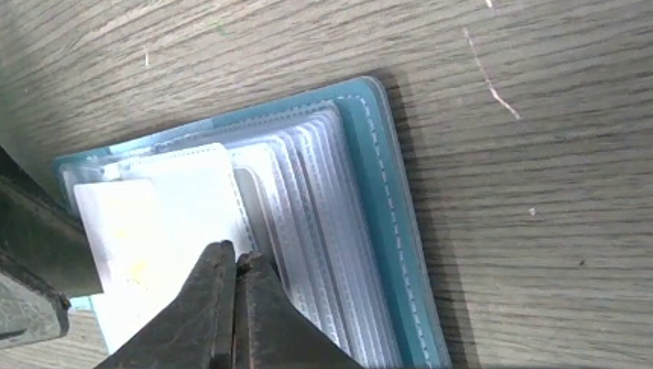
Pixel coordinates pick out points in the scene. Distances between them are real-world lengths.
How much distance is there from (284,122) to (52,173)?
140 millimetres

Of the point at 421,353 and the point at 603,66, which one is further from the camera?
the point at 421,353

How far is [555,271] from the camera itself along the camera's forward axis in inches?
5.33

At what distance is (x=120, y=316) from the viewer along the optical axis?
205mm

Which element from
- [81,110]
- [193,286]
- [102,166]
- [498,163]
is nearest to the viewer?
[193,286]

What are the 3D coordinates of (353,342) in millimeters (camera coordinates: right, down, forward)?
(5, 35, 145)

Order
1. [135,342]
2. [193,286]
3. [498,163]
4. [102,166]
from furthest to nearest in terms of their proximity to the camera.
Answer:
[102,166]
[498,163]
[193,286]
[135,342]

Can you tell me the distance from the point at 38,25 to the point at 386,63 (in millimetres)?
145

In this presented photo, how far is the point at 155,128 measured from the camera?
20.1cm

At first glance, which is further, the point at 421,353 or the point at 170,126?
the point at 170,126

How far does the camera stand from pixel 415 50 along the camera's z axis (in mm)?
140

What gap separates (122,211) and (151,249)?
0.01 m

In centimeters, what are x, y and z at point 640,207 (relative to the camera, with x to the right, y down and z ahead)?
(5.5, 0.4, 12.2)

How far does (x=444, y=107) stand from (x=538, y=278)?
1.56 inches

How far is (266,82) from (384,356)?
2.86 inches

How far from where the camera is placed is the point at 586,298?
0.13m

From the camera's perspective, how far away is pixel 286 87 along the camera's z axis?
164mm

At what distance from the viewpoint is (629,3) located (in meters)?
0.11

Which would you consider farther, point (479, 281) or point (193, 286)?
point (479, 281)

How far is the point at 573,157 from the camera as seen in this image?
0.416 feet

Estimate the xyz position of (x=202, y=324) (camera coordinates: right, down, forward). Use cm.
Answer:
(-1.8, 2.1, 9.6)

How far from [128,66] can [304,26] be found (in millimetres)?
72

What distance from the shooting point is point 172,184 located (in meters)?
0.16
